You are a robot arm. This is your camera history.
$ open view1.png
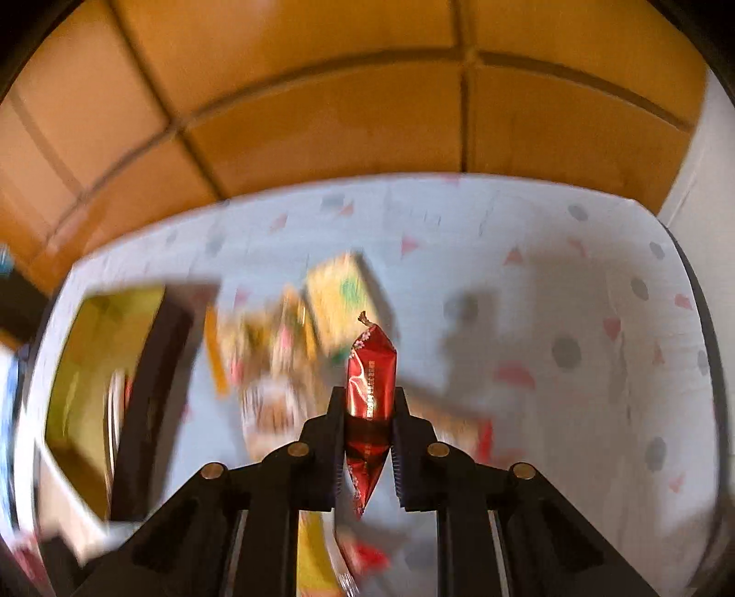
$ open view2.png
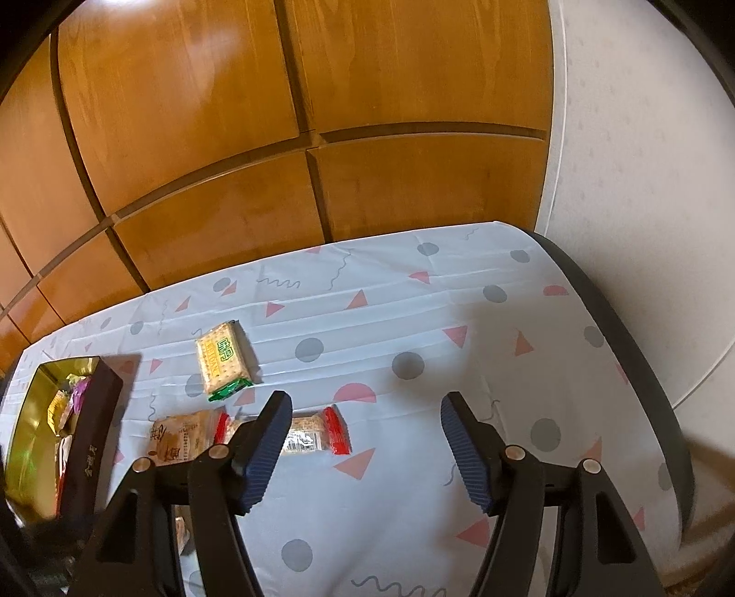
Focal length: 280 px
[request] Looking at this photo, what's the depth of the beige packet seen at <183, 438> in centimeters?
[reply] 20.8 centimetres
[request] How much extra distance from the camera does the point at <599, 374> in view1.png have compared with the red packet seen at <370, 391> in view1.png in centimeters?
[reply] 8.5 centimetres
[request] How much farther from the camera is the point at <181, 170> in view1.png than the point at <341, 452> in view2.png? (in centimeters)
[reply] 12.9 centimetres
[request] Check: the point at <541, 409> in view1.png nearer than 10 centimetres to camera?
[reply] no
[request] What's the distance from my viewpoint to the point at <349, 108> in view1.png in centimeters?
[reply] 26.3 centimetres
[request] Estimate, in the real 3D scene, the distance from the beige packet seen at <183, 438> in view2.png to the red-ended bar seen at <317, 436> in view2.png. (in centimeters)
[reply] 13.2 centimetres
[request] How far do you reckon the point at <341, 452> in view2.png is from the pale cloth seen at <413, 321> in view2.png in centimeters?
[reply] 15.6 centimetres
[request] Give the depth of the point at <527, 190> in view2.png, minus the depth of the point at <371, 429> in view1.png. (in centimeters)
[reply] 32.1 centimetres
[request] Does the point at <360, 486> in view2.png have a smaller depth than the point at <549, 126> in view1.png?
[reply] yes
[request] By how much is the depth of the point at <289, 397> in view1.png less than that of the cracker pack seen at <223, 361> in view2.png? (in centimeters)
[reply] 6.9 centimetres
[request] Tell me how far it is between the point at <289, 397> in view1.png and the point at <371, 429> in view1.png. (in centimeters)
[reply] 13.0 centimetres
